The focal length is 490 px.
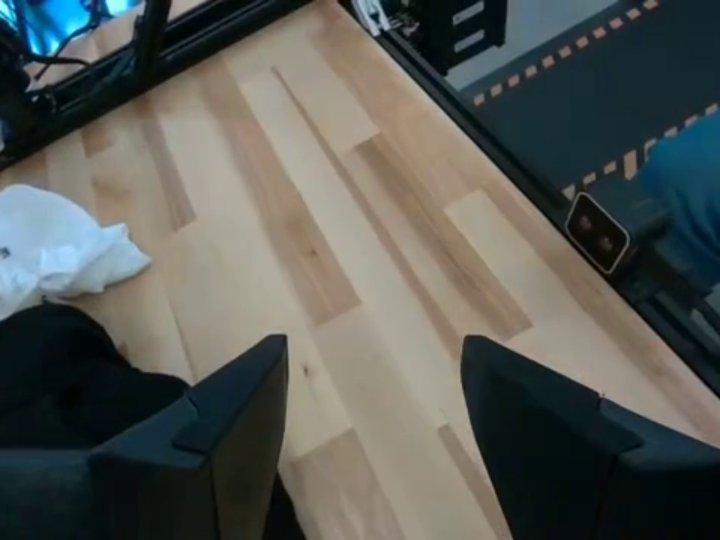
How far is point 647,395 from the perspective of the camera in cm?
27.7

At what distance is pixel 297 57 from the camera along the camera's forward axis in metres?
0.503

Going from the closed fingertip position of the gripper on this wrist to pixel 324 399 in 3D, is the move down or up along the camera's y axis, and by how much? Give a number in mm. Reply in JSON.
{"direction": "down", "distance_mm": 64}

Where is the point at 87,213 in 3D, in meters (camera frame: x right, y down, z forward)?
(-0.264, -0.054, 0.455)

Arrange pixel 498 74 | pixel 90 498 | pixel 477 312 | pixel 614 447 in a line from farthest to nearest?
pixel 498 74 > pixel 477 312 > pixel 614 447 > pixel 90 498

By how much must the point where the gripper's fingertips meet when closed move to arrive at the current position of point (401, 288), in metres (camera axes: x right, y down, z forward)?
(0.024, -0.007, 0.232)

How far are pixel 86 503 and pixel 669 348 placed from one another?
322 millimetres

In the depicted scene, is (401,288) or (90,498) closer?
(90,498)

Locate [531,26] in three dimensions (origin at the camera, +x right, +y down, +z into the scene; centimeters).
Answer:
(54.1, -77.2, 156.8)

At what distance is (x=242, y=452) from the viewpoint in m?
0.069

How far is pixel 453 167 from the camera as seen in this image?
1.264 feet

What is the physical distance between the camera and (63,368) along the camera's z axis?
283 mm

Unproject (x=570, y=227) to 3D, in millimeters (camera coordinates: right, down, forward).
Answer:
(133, -27, 315)

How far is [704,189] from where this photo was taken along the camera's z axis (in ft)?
1.945

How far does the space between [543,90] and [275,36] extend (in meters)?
1.125

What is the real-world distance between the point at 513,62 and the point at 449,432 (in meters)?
1.523

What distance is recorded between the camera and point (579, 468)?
64 mm

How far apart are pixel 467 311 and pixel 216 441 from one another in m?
0.277

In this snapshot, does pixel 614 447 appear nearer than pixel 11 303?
Yes

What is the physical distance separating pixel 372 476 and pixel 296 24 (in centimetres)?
47.2

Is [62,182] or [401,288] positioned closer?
[401,288]

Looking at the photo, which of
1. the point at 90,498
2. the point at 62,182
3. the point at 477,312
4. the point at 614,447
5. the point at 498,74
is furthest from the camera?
the point at 498,74

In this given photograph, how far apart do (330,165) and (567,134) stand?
3.634ft

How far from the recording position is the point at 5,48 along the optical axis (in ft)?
1.452

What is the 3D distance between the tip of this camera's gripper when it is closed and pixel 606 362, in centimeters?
23.0

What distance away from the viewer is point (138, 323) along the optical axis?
14.81 inches

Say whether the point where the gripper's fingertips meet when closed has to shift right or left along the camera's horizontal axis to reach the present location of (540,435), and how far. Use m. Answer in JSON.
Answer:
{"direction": "right", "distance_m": 0.023}
